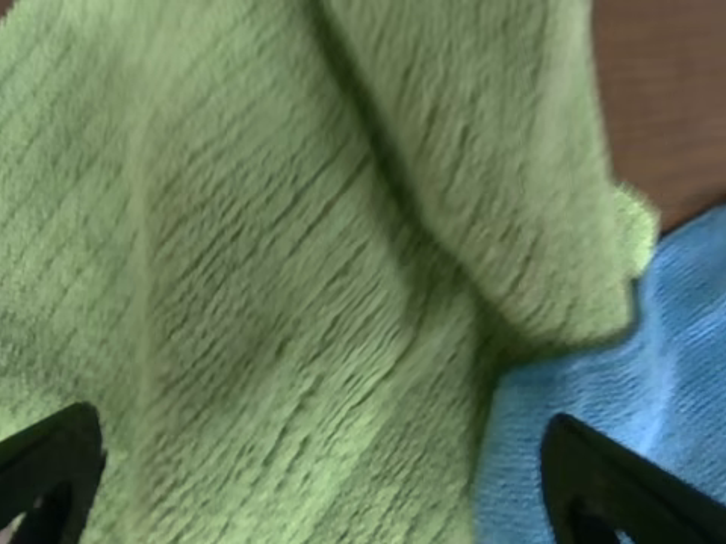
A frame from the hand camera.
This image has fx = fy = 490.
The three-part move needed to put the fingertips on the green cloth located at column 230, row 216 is 0.026 meters to the left, 0.026 meters up and 0.064 meters forward.
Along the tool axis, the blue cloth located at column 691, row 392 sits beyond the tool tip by 0.060 meters.
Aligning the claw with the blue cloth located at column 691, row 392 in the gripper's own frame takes 0.125 meters to the right and 0.034 meters down.
